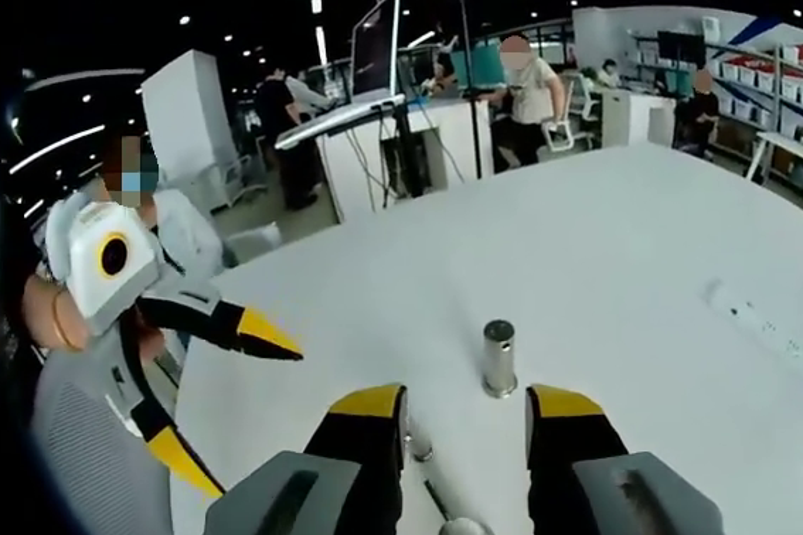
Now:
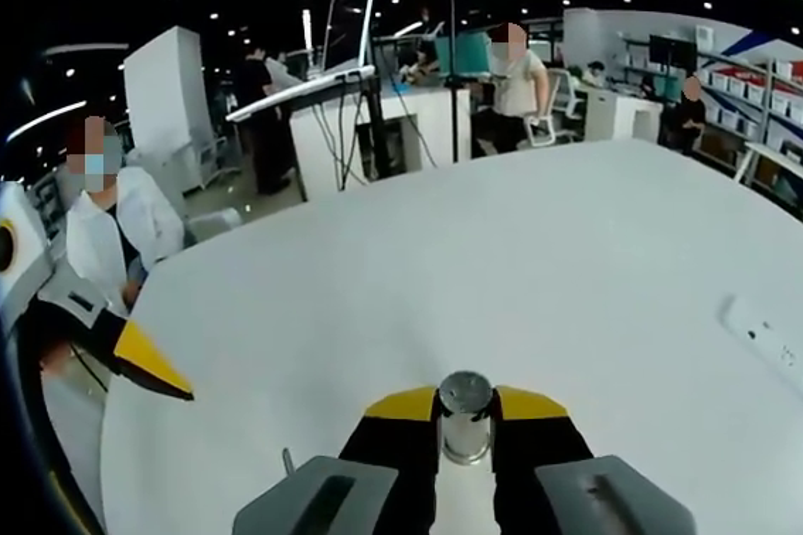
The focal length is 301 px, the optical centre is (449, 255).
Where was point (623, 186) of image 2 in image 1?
[629, 190]
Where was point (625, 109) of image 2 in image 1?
[639, 107]
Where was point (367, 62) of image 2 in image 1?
[398, 92]
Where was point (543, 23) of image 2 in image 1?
[553, 25]
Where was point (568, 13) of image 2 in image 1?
[577, 13]
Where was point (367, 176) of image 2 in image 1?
[394, 186]
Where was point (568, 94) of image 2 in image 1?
[583, 96]
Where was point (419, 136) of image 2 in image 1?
[443, 148]
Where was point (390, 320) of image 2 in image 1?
[441, 308]
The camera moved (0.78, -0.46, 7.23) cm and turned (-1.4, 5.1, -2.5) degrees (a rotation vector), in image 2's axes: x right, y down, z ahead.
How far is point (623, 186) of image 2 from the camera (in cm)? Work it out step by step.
Same point in image 1: (629, 190)
Lens distortion: too large to triangulate
Depth ≈ 41.1 cm
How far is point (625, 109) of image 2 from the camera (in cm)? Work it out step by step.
Same point in image 1: (639, 107)
Lens distortion: too large to triangulate
Depth ≈ 245.9 cm
